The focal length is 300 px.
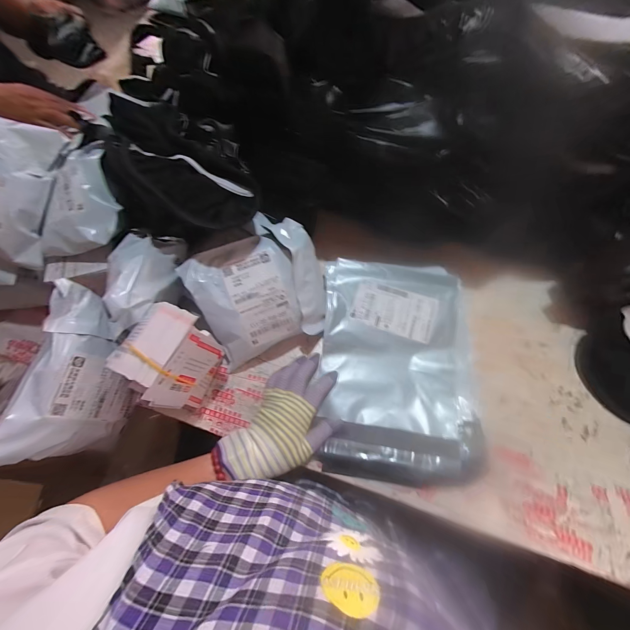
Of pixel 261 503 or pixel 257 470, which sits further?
pixel 257 470

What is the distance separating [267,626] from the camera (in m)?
0.17

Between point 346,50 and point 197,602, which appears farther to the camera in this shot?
point 346,50

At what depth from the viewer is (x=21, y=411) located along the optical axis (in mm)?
309

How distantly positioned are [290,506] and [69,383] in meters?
0.28

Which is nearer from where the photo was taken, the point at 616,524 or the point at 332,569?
the point at 332,569

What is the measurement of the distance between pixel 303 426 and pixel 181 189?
0.35 meters

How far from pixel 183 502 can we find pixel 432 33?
58.8 centimetres

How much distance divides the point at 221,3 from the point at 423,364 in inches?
20.79

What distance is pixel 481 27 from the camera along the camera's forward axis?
0.36 m

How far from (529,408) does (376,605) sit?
0.38 meters

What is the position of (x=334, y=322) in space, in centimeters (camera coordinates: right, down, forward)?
(3.0, 1.2, 47.1)

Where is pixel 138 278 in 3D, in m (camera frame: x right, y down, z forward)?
(-0.220, -0.045, 0.372)

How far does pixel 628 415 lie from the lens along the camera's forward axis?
0.44 m

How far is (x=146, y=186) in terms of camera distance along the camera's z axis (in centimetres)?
37.5

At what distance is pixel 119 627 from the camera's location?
0.555 ft

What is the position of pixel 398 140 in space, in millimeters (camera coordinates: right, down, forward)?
(114, -237, 406)

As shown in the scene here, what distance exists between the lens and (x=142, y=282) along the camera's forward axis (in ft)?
1.25

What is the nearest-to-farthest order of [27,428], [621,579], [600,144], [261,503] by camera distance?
[261,503] → [27,428] → [621,579] → [600,144]

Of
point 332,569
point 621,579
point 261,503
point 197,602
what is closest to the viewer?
point 197,602

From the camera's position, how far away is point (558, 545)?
37.4 centimetres

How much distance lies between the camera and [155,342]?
32.1 cm

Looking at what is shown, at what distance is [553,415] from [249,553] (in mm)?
451
